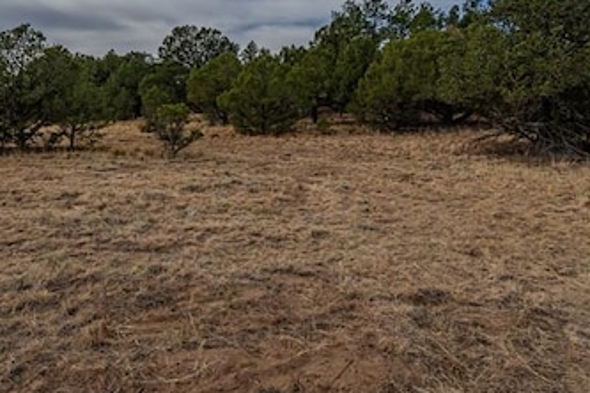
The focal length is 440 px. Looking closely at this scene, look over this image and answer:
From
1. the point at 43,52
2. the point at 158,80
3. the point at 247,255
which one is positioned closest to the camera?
the point at 247,255

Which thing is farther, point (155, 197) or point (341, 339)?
point (155, 197)

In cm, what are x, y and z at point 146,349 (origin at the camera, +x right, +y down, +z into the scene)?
(-97, 95, 284)

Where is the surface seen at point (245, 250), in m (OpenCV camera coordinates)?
(-0.56, 0.54, 4.71)

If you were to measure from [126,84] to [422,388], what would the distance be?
1141 inches

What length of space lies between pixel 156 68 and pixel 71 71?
1771cm

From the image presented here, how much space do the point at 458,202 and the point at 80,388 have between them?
6.09m

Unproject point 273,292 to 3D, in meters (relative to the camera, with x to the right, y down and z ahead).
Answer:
(-0.21, 0.77, 3.78)

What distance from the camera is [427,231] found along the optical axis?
567 cm

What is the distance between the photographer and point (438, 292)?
3.94m

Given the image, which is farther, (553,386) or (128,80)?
(128,80)

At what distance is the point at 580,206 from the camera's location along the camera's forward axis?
7039 mm

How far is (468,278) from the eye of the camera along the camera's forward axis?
4.28m

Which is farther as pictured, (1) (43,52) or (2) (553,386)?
(1) (43,52)

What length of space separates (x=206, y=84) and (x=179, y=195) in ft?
51.4

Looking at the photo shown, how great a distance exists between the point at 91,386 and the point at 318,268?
2.33 meters

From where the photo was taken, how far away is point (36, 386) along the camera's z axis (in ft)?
7.89

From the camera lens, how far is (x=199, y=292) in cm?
368

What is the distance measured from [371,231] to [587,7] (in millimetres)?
9883

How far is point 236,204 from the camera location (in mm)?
6560

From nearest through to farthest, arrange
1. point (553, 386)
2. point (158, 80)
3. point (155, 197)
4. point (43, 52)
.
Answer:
point (553, 386) → point (155, 197) → point (43, 52) → point (158, 80)

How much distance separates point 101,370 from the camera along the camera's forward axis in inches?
102

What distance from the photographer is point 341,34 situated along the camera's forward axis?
29.2 metres
